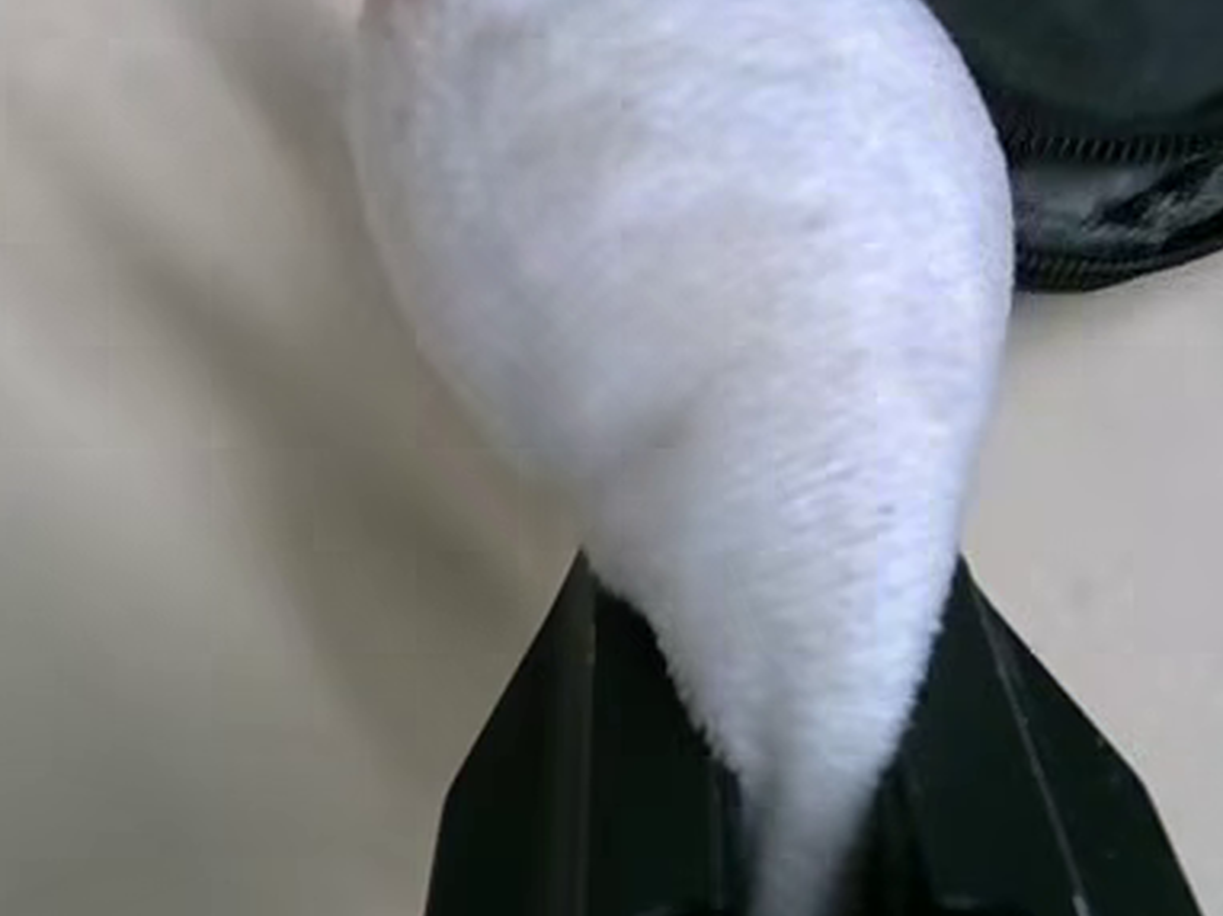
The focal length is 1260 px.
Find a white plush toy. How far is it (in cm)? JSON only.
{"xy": [680, 171], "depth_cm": 6.7}
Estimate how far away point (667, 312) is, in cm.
6.6
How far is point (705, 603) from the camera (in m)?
0.063
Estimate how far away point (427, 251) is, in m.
0.073
